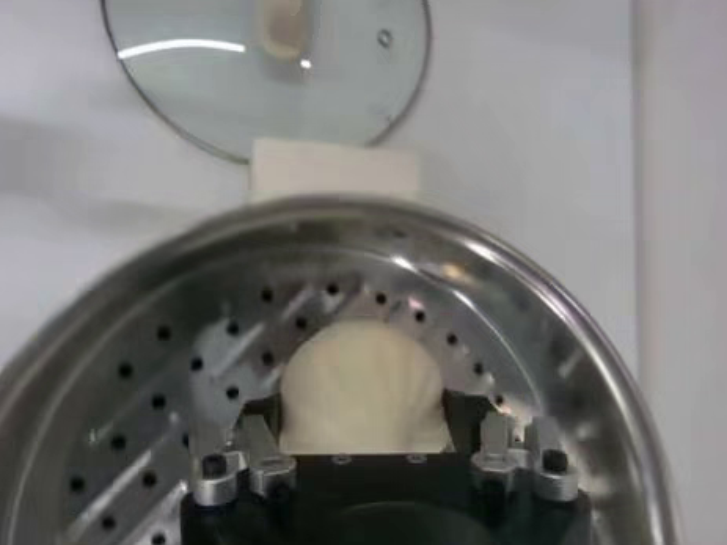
Input: hey which is further back, pixel x=38, y=219 or pixel x=206, y=393
Output: Pixel x=38, y=219.
Input: What's the depth of pixel x=405, y=107 in this frame, in centimetres?
Output: 46.8 centimetres.
Input: Please tell me the depth of pixel x=241, y=517 as seen from the camera. Use centimetres.
Output: 13.4 centimetres.
Input: Find the distance between pixel x=241, y=517 and pixel x=405, y=107. Use centimetres.
Output: 40.2 centimetres.
Input: Of pixel x=448, y=21 and pixel x=355, y=438, which is a longer way from the camera?
Output: Pixel x=448, y=21.
Input: Pixel x=319, y=354 — depth, in centimetres?
Output: 23.6 centimetres.
Input: I'd like to know the distance between pixel x=38, y=219 and pixel x=319, y=354. Use centimetres.
Output: 27.8 centimetres.
